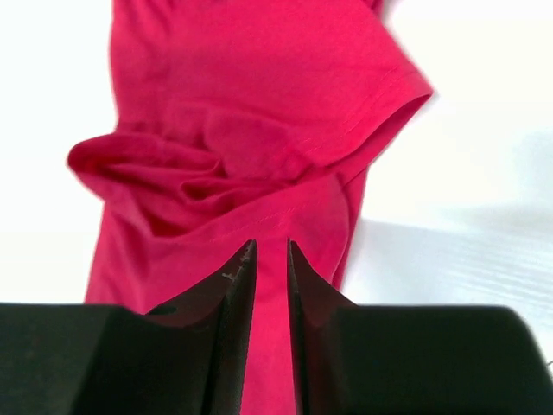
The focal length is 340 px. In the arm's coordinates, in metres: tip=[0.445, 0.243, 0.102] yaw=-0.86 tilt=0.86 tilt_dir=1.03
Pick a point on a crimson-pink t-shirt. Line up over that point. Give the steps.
Crimson-pink t-shirt: at (257, 107)
Going straight down, the gripper lands at: (313, 229)
Offset right in the picture ≈ -0.037 m
Offset up in the picture ≈ 0.078 m
Picture right, in the arm's axes = (cos(yaw), sin(yaw)) = (cos(-0.86), sin(-0.86)) = (0.652, -0.758)
Picture up, in the arm's axes = (-sin(yaw), cos(yaw)) = (0.758, 0.652)
Move = offset right × picture right + offset up × picture up = -0.037 × (0.652, -0.758) + 0.078 × (0.758, 0.652) = (0.035, 0.079) m
New position = tip + move = (0.445, 0.243) + (0.035, 0.079) = (0.480, 0.322) m
Length of the move = √(0.035² + 0.079²) = 0.086 m
Lined up to begin with (within 0.02 m)? 0.086 ≥ 0.02, so no
